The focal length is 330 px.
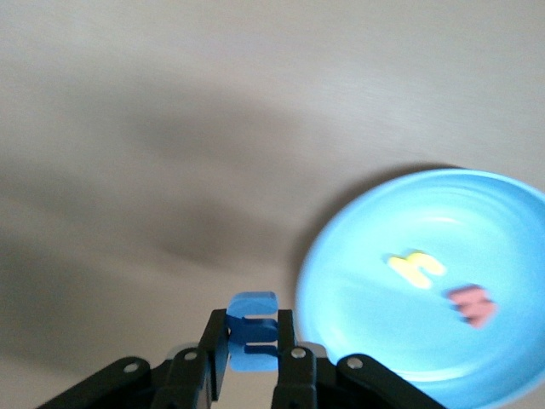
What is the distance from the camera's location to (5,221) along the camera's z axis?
0.855ft

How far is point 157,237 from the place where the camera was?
0.256 metres

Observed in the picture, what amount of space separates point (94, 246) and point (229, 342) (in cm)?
17.0

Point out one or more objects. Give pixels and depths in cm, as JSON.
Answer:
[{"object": "plate", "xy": [375, 307], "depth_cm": 25.5}, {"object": "red letter", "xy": [471, 304], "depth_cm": 24.5}, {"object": "blue letter", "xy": [252, 331], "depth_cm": 14.6}, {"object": "yellow letter", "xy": [415, 266], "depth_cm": 24.3}]

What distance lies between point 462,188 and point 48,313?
0.345 meters

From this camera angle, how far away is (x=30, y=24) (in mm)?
221

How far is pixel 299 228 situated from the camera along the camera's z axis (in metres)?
0.248

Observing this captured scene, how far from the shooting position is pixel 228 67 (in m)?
0.221

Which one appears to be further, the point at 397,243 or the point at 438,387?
the point at 438,387

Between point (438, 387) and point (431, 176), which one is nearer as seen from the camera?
point (431, 176)

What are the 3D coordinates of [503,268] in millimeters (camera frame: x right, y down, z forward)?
(170, 47, 242)

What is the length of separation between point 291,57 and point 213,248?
5.86 inches

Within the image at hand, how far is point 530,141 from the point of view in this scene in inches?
8.71

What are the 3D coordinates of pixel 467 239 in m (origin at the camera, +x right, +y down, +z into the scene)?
(0.141, 0.024, 0.238)

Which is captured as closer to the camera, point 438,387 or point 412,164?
point 412,164

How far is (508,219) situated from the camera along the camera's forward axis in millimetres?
230

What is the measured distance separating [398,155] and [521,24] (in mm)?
106

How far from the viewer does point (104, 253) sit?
0.263 metres
